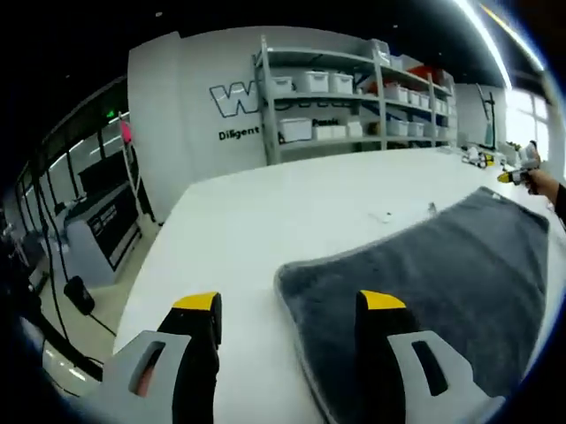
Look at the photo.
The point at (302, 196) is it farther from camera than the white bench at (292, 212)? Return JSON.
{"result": true}
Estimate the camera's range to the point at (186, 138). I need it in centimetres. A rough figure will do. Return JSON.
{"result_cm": 207}
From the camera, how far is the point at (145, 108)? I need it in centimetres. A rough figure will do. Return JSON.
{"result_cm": 172}
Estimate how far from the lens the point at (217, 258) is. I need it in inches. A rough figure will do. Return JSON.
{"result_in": 11}
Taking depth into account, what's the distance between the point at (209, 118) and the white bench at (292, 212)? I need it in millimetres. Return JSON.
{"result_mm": 2286}
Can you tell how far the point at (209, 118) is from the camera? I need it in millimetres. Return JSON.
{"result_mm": 2058}
